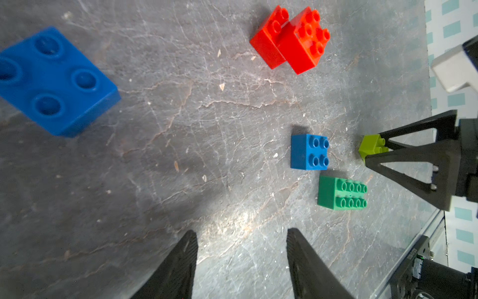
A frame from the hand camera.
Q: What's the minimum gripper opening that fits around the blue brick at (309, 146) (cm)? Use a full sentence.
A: To grasp the blue brick at (309, 146), the gripper must open about 3.7cm.
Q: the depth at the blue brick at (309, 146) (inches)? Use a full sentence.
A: Relative to the camera, the blue brick at (309, 146) sits at a depth of 6.2in.
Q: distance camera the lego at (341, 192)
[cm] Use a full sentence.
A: In this image, the depth of the lego at (341, 192) is roughly 18.2cm.
